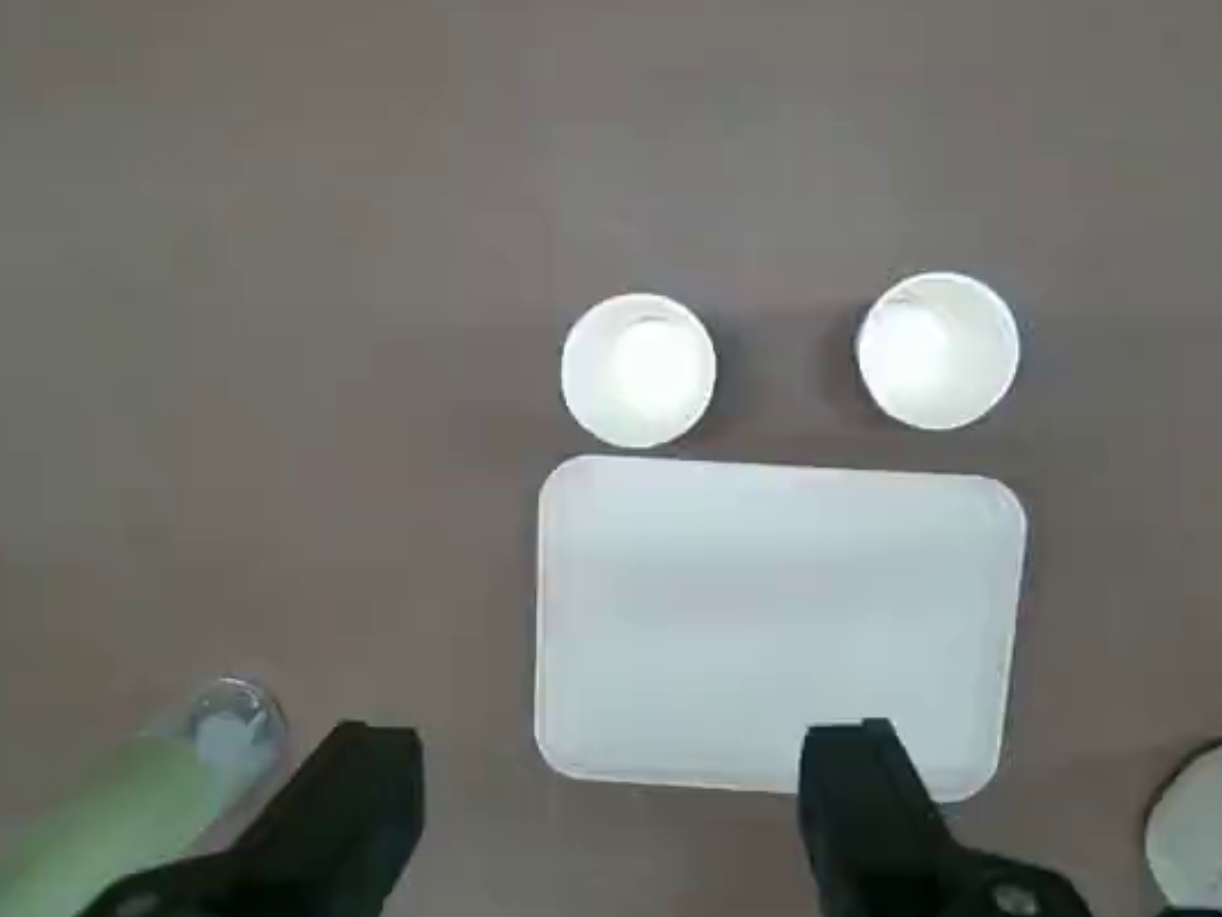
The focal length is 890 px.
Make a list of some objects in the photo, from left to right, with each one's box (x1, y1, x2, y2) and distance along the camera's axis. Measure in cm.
1. white rectangular tray: [534, 456, 1027, 800], 57.6 cm
2. white cup: [559, 293, 715, 449], 54.2 cm
3. white cup: [855, 273, 1020, 431], 53.6 cm

